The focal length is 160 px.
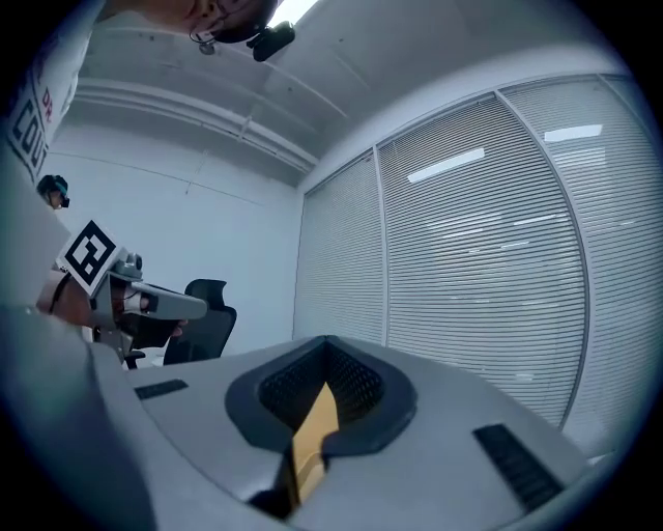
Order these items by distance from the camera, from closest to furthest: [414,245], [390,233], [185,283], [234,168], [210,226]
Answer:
[414,245], [390,233], [185,283], [210,226], [234,168]

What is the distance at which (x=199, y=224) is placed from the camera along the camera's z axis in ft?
4.32

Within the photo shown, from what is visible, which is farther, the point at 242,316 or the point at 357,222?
the point at 242,316

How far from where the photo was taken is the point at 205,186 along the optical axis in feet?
4.51

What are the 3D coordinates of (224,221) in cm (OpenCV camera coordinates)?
(-117.6, -45.1, 148.9)

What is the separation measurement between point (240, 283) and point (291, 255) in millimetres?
682

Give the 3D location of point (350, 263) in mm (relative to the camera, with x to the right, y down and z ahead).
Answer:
(147, 10, 1214)

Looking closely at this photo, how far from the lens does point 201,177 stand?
1.35 m

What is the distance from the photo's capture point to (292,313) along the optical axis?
70.40 inches

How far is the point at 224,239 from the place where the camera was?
1467 mm

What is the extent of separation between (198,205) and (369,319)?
1.98 metres

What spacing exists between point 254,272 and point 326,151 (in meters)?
1.72

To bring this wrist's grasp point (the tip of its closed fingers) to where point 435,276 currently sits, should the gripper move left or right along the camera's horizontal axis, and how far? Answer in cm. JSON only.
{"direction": "right", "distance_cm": 56.0}

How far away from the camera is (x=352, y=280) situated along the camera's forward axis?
1.17 metres

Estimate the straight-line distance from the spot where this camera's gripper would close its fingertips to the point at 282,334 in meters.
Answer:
1.83

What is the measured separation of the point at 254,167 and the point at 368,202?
167.5 centimetres

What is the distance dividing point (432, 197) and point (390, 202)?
295mm

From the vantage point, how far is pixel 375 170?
116.9 centimetres

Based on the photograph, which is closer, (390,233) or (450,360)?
(450,360)

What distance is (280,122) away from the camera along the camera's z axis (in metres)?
1.78

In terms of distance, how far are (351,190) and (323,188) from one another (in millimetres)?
483

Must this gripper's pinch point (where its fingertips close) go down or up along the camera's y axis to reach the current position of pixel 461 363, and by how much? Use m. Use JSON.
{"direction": "down", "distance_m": 0.440}

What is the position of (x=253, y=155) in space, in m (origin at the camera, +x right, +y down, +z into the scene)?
(-1.093, -1.498, 1.795)

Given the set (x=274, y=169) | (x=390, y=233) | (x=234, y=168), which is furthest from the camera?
(x=274, y=169)

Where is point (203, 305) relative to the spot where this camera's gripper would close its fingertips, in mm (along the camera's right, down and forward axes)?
(-171, 6, 72)

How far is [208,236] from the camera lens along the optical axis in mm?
1369
